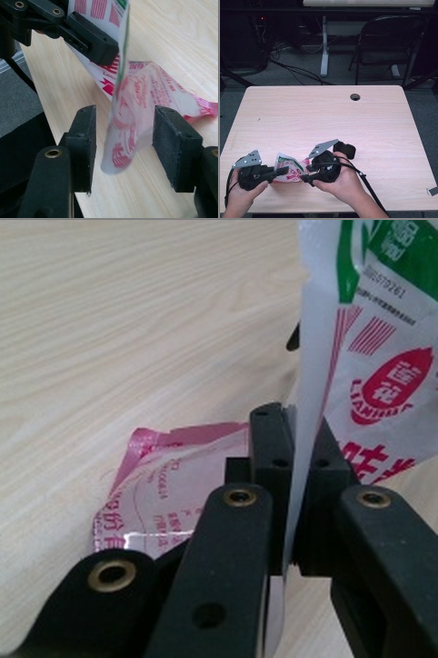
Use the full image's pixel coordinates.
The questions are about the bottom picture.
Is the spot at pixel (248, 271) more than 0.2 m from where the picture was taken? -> yep
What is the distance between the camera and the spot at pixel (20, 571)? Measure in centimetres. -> ~18.2 cm
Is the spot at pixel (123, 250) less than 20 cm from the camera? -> nope
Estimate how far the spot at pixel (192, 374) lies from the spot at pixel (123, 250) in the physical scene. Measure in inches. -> ~6.9 in
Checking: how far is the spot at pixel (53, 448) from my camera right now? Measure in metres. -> ~0.226 m
